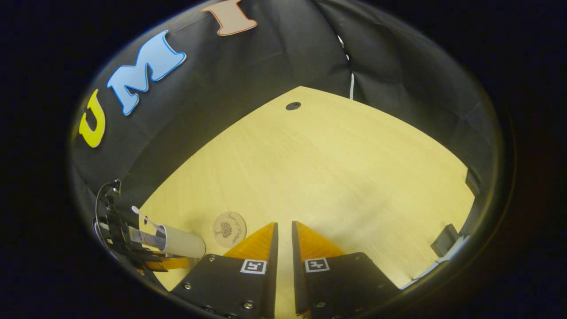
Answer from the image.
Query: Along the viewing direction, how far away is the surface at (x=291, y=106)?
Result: 48.8 centimeters
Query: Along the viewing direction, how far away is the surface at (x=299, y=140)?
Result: 36.2 centimeters
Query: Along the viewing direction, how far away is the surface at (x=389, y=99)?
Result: 42.3 centimeters
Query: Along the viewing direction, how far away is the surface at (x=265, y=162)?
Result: 35.7 centimeters
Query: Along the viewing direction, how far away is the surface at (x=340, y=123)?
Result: 34.4 centimeters
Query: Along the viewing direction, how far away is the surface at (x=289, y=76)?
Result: 52.9 centimeters
